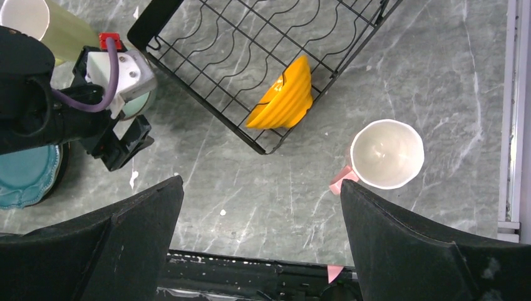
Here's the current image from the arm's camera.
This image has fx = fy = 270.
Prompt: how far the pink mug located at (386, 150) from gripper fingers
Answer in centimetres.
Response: 29.1

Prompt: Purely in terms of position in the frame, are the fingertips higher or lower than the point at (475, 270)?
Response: higher

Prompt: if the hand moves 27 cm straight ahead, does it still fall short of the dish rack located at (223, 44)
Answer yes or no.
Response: yes

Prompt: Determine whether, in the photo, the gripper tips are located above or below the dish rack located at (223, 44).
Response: below

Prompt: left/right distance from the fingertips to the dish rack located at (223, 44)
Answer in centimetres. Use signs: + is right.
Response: -7.5

